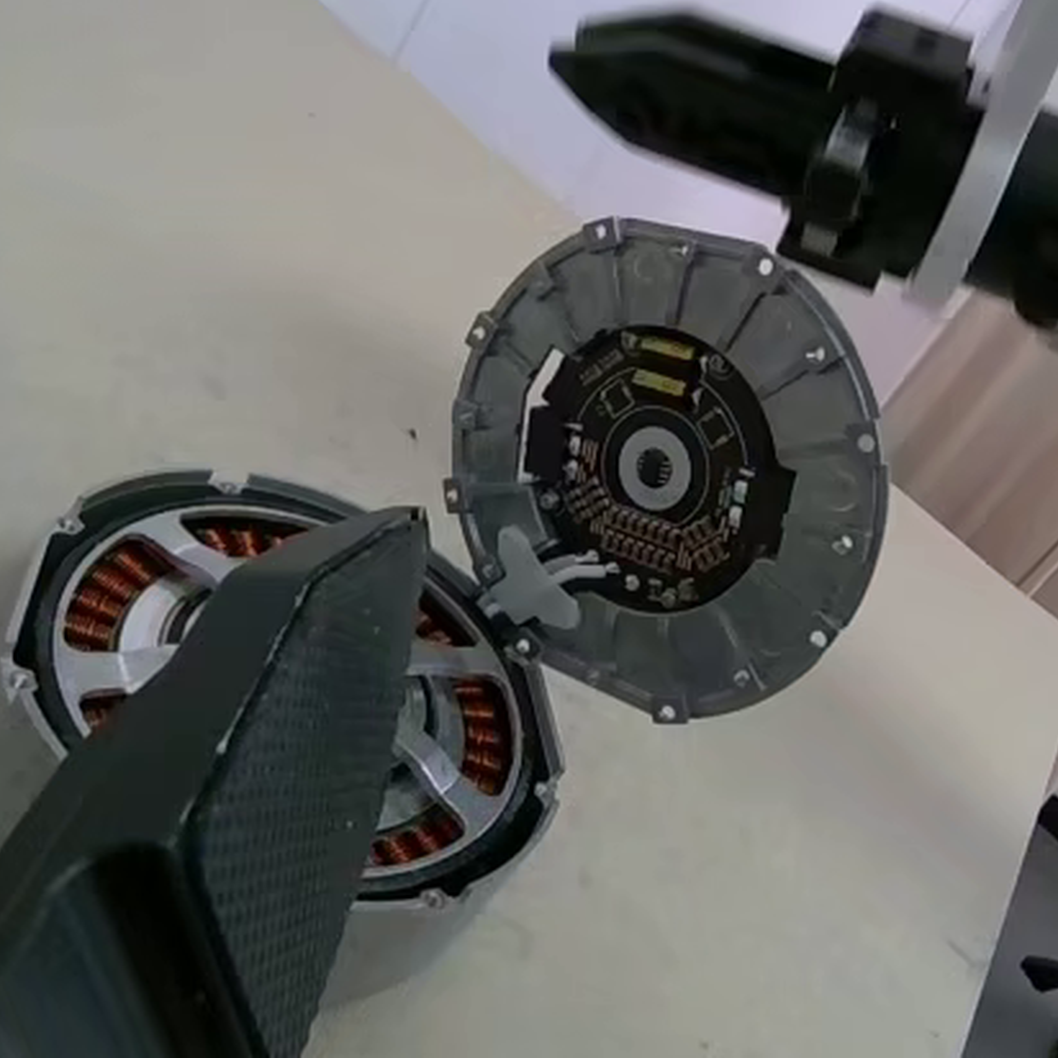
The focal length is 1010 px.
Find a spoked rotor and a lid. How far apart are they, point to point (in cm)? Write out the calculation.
Spoked rotor: pixel (165, 615), depth ≈ 16.9 cm
Lid: pixel (674, 468), depth ≈ 17.5 cm
Gap in the image plane ≈ 9.0 cm
Depth gap = 17.5 − 16.9 = 0.6 cm
Total distance = √(gap in the image plane² + depth gap²) = √(9.0² + 0.6²) = 9.0 cm
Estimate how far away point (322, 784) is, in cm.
7.5
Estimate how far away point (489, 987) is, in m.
0.175
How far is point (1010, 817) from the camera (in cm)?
35.3
